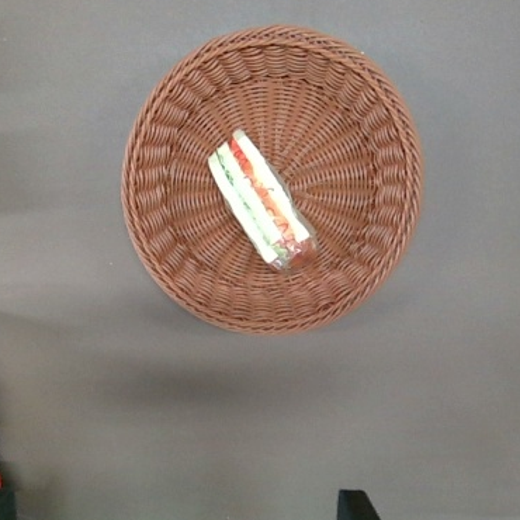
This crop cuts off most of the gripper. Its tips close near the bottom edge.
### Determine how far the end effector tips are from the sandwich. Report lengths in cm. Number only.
37.3

